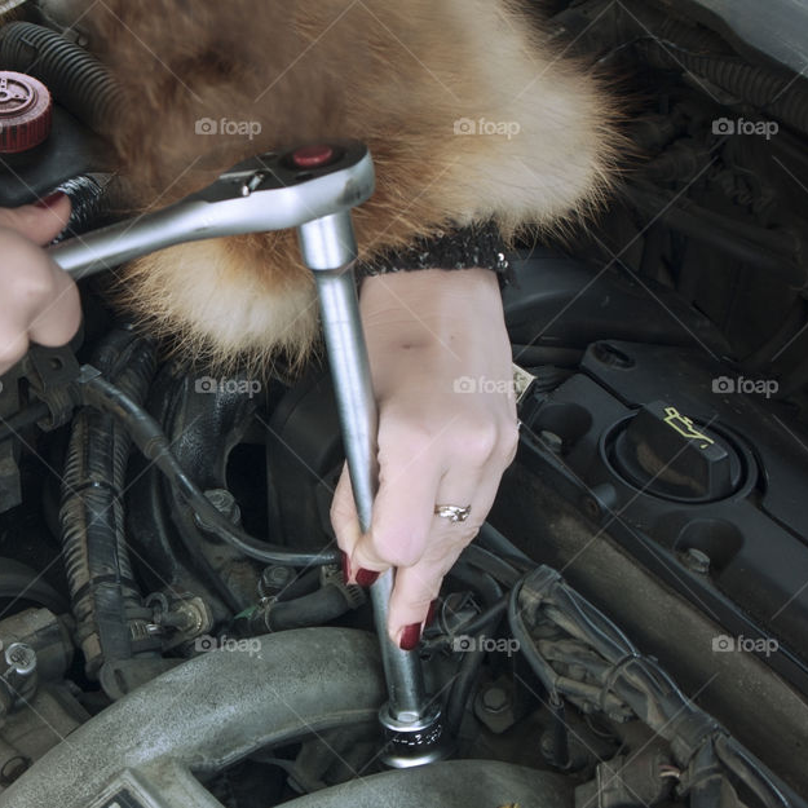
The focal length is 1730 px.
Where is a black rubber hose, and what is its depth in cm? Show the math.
Location: (102, 508)
Edge pixels: (92, 674), (113, 332)
Size in pixels = √((113 - 92)² + (674 - 332)²) = 343 px
True size ≈ 18.5 cm
Distance from the camera = focal length × true size / size in pixels = 1730 × 18.5 / 343 = 93.3 cm
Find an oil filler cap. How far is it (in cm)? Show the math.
Location: (675, 457)
Edge pixels: (616, 435), (741, 481)
Size in pixels = √((741 - 616)² + (481 - 435)²) = 133 px
True size ≈ 6.9 cm
Distance from the camera = focal length × true size / size in pixels = 1730 × 6.9 / 133 = 89.8 cm
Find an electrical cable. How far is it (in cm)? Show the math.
Location: (185, 485)
Edge pixels: (84, 384), (325, 565)
Size in pixels = √((325 - 84)² + (565 - 384)²) = 301 px
True size ≈ 16.1 cm
Distance from the camera = focal length × true size / size in pixels = 1730 × 16.1 / 301 = 92.5 cm
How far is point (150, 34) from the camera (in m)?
0.721
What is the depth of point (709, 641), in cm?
82.6
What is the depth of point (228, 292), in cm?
81.2
